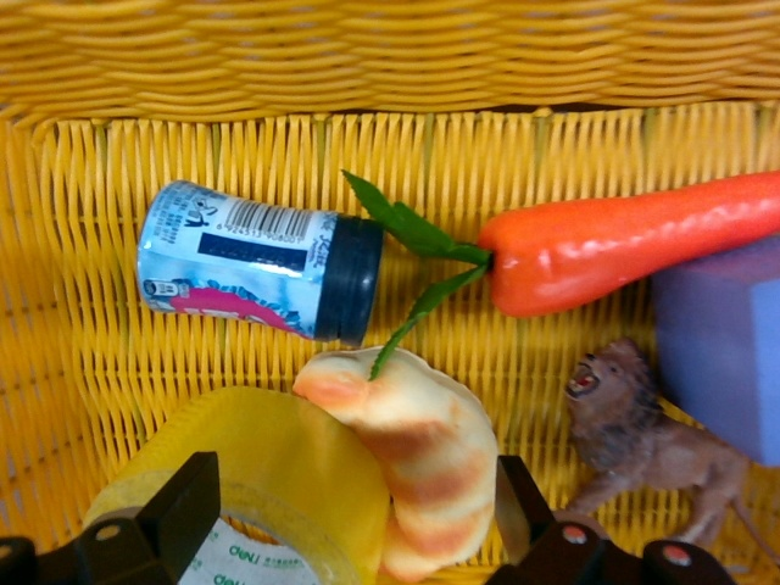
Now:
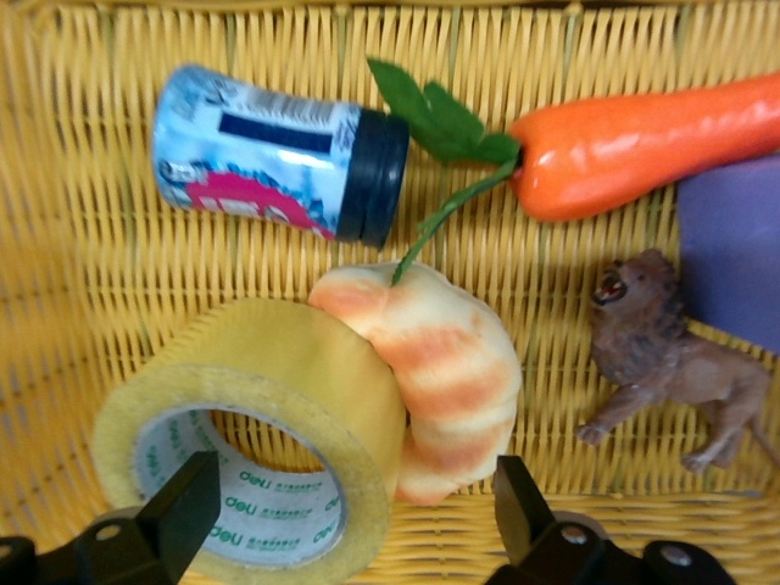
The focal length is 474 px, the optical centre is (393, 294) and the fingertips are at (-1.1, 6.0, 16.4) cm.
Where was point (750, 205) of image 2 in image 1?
[714, 307]
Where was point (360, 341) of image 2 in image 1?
[342, 430]
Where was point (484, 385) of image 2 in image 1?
[462, 476]
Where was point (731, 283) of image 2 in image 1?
[702, 376]
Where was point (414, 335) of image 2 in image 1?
[394, 427]
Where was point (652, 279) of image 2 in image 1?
[625, 371]
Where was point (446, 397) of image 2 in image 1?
[426, 485]
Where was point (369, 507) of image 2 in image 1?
out of view
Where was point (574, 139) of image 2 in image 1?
[542, 245]
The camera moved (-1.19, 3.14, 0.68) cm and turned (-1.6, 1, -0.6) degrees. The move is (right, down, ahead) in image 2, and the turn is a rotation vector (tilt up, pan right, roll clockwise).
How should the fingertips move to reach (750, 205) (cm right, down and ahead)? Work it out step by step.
Same point in image 1: (714, 307)
Lens distortion: small
Without the rotation = (714, 307) rotated by (1.6, -1, 0.6) degrees = (702, 297)
Shift in y = 297 − 205 = 92 px
Pixels from centre = 297 − 294 = 3 px
Depth = (focal length × move down − pixels from centre × move ahead) ÷ shift = (474 × 3.14 − 3 × 0.68) ÷ 92 = (1488.36 − 2.04) ÷ 92 = 1486.32 ÷ 92 = 16.2 cm
Right of the camera ≈ 12.4 cm
Down from the camera ≈ -3.1 cm
Offset = (right, down, depth) − fingertips = (12.4, -3.1, 16.2) − (-1.1, 6.0, 16.4) = (13.5, -9.1, -0.2) cm
Between the fingers? no
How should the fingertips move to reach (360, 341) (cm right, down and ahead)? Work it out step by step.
Same point in image 1: (342, 430)
Lens distortion: small
Without the rotation = (342, 430) rotated by (1.6, -1, 0.6) degrees = (333, 415)
Shift in y = 415 − 341 = 74 px
Pixels from centre = 415 − 294 = 121 px
Depth = (focal length × move down − pixels from centre × move ahead) ÷ shift = (474 × 3.14 − 121 × 0.68) ÷ 74 = (1488.36 − 82.28) ÷ 74 = 1406.08 ÷ 74 = 19.0 cm
Right of the camera = (x − centre x) × depth ÷ focal length = (360 − 393) × 19.0 ÷ 474 = -1.3 cm
Down from the camera = (y − centre y) × depth ÷ focal length = (341 − 294) × 19.0 ÷ 474 = 1.9 cm
Offset = (right, down, depth) − fingertips = (-1.3, 1.9, 19.0) − (-1.1, 6.0, 16.4) = (-0.2, -4.1, 2.6) cm
Between the fingers? no
